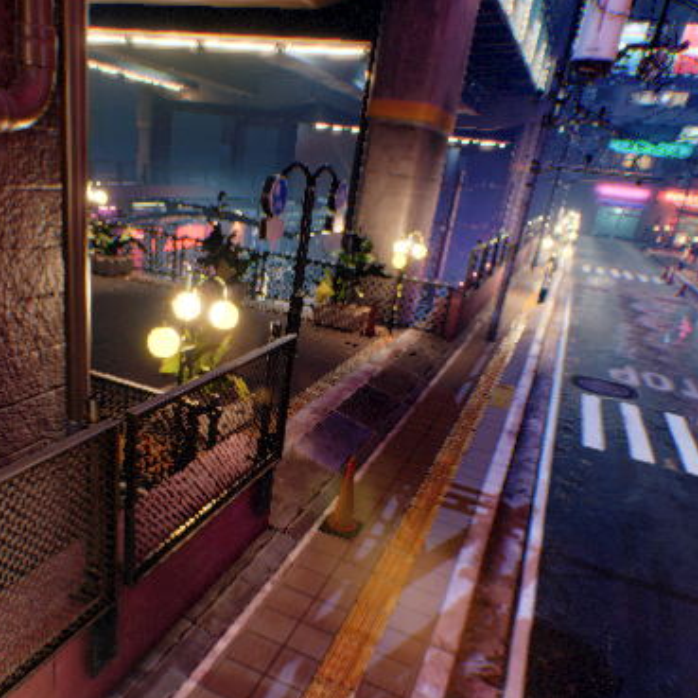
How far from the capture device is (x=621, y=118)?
70.7 metres

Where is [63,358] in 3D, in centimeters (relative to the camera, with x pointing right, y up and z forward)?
(-242, -9, 488)

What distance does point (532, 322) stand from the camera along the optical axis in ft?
63.1

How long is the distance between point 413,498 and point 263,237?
4.19 meters

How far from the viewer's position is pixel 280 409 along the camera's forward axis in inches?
208

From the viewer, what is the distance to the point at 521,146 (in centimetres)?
4378

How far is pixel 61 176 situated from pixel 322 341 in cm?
892

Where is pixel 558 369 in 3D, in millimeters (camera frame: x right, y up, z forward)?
(4915, -613, 15195)

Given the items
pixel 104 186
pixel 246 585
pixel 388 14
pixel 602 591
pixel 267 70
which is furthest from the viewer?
pixel 267 70

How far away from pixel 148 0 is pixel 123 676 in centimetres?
1717

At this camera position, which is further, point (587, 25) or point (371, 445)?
point (587, 25)

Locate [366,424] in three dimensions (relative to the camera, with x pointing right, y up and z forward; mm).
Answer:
(216, -1191, 9169)

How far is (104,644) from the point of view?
11.5ft

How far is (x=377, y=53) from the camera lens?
14.6 m

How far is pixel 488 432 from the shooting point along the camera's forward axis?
9951 mm

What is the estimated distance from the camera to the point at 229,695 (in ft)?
13.4

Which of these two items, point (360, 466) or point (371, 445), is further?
point (371, 445)

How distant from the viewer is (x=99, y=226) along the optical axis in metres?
15.6

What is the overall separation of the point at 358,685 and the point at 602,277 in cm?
3446

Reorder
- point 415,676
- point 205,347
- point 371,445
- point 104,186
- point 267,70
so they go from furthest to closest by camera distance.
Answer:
point 267,70 > point 104,186 > point 371,445 > point 205,347 > point 415,676

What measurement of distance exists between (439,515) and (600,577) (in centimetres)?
183

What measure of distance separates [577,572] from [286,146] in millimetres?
76968

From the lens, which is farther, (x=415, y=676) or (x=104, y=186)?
(x=104, y=186)
